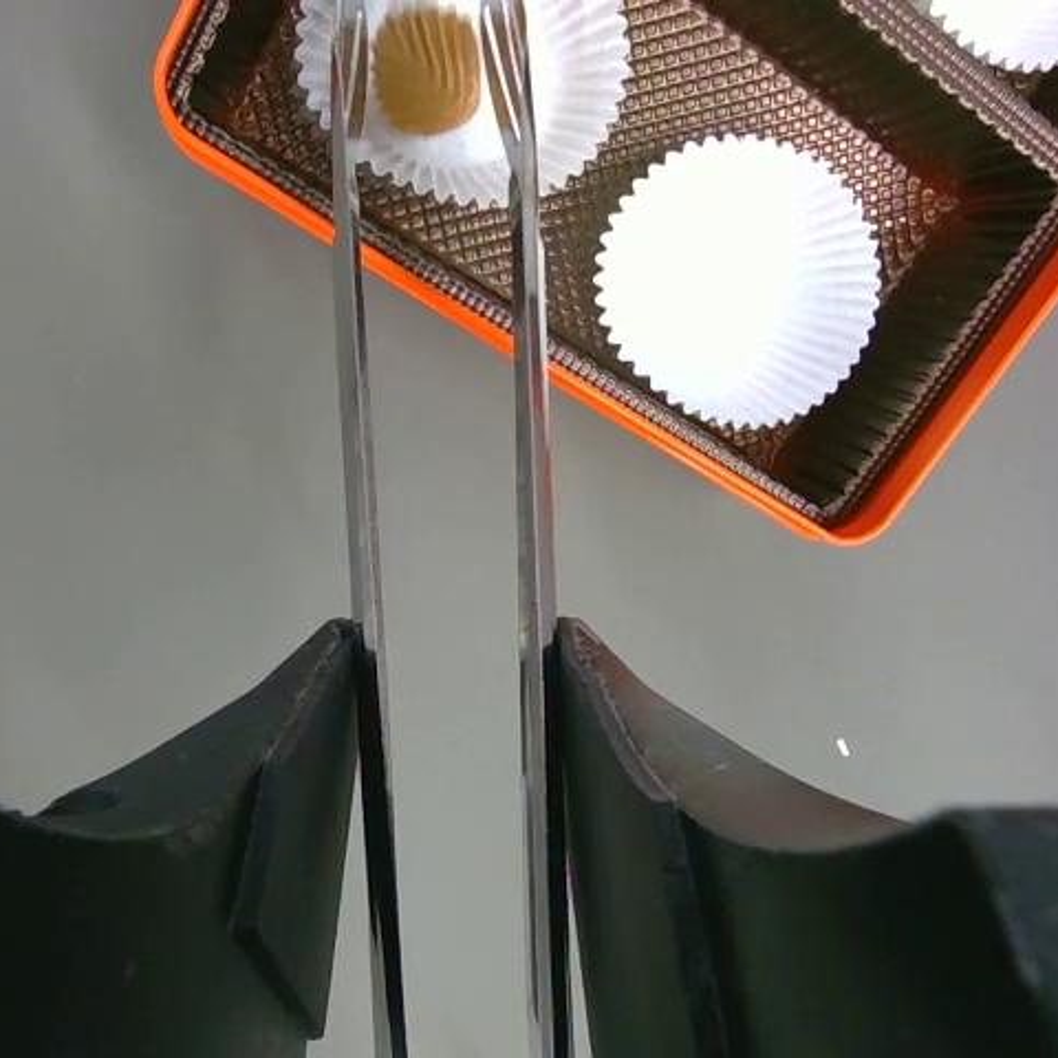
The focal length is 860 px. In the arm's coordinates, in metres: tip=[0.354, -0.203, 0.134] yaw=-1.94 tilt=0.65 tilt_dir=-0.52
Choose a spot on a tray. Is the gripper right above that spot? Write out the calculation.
Tray: at (990, 177)
Spot straight below the gripper: (417, 508)
Offset right in the picture ~ 0.145 m
Offset up in the picture ~ 0.090 m
Picture right, in the arm's axes = (cos(yaw), sin(yaw)) = (cos(-1.94), sin(-1.94)) = (-0.361, -0.933)
Picture up, in the arm's axes = (-sin(yaw), cos(yaw)) = (0.933, -0.361)
Move = offset right * picture right + offset up * picture up = 0.145 * (-0.361, -0.933) + 0.090 * (0.933, -0.361) = (0.032, -0.168) m
Target = tip + move = (0.354, -0.203) + (0.032, -0.168) = (0.386, -0.371) m
Distance to move = sqrt(0.032**2 + (-0.168)**2) = 0.171 m
Lined up (within 0.02 m)? 0.171 >= 0.02, so no
